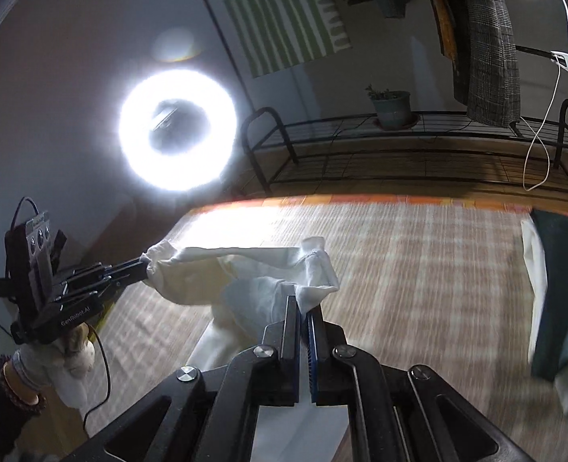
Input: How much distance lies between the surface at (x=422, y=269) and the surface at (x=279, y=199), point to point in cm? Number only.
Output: 30.3
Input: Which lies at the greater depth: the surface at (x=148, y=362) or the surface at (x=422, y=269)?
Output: surface at (x=148, y=362)
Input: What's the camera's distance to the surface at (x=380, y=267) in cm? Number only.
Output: 26.4
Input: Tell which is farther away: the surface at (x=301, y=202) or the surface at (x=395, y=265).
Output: surface at (x=301, y=202)
